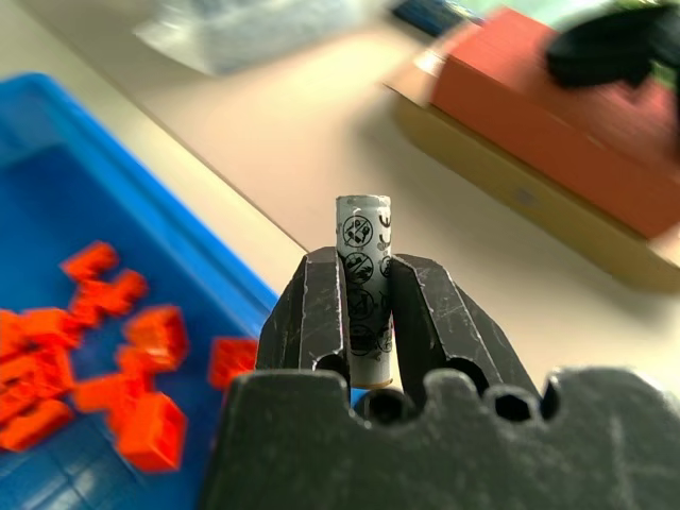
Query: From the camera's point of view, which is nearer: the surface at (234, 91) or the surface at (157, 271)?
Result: the surface at (157, 271)
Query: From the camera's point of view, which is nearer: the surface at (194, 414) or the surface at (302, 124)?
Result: the surface at (194, 414)
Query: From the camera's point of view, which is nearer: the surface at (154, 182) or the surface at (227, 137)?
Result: the surface at (154, 182)
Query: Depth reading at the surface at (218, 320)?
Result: 27.9 centimetres
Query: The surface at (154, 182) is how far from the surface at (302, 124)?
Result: 17.1 centimetres
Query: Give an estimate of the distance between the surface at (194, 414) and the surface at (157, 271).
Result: 10.4 centimetres
